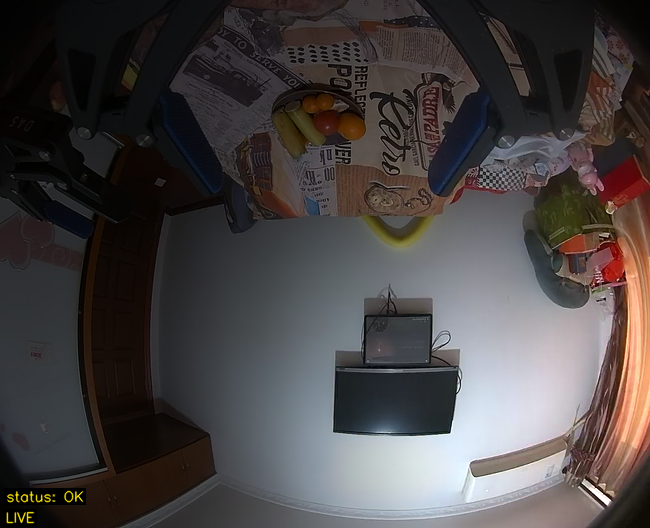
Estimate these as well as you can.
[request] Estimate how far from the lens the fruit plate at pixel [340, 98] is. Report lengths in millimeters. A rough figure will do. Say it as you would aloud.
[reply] Three hundred ninety-one millimetres.
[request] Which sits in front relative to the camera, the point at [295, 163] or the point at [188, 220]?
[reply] The point at [295, 163].
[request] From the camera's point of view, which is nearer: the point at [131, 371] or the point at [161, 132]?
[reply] The point at [161, 132].
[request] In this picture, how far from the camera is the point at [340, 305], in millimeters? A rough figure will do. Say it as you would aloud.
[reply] One thousand five hundred twenty-four millimetres.
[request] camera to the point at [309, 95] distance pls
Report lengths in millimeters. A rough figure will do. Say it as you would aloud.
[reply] Three hundred ninety-one millimetres.
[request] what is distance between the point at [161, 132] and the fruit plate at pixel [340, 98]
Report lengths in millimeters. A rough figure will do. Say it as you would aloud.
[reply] Four hundred thirty-two millimetres.
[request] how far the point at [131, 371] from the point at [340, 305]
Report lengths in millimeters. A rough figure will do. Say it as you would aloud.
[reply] One thousand nine hundred millimetres.
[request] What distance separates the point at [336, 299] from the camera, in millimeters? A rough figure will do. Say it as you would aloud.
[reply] One thousand five hundred thirty-nine millimetres.
